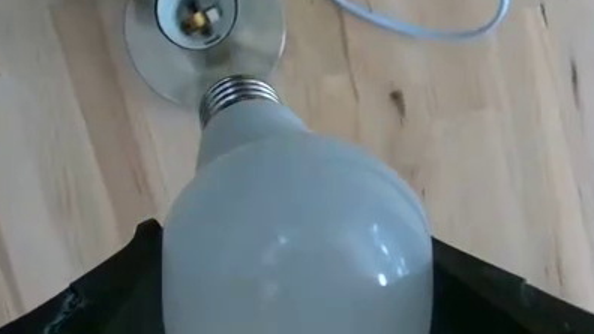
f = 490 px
What's the camera's distance to the white frosted lightbulb @ (297,280)? If something is missing from the image, reply "not visible". It's about 8.4 cm away.
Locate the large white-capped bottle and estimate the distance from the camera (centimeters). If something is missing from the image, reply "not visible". not visible
From the camera, how far is the spot at pixel (348,322)? Looks like 8.5 cm.
